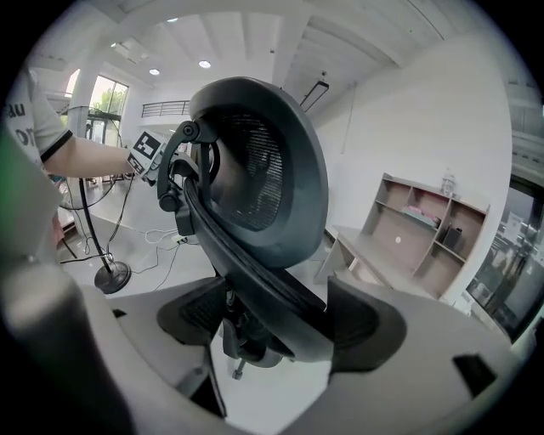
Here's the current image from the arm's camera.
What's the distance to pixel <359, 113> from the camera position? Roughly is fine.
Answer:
Its depth is about 139 centimeters.
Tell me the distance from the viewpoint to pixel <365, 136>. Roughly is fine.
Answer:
133 centimeters from the camera.
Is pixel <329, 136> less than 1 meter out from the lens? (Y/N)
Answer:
N
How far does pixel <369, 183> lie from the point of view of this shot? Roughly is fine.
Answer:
Roughly 128 centimeters.
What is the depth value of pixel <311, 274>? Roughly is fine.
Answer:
Around 143 centimeters.
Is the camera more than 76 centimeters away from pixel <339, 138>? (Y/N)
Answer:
Y
